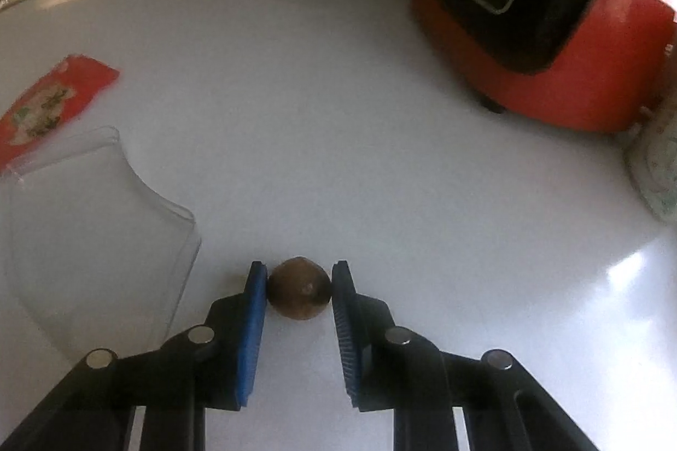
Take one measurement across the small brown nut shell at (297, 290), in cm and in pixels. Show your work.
Real span ~ 2.3 cm
Edge pixels: (285, 317), (312, 261)
Span in pixels = sqrt((312 - 285)**2 + (317 - 261)**2) = 62 px
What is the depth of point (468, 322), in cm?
12.1
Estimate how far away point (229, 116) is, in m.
0.186
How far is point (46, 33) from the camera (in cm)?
27.1
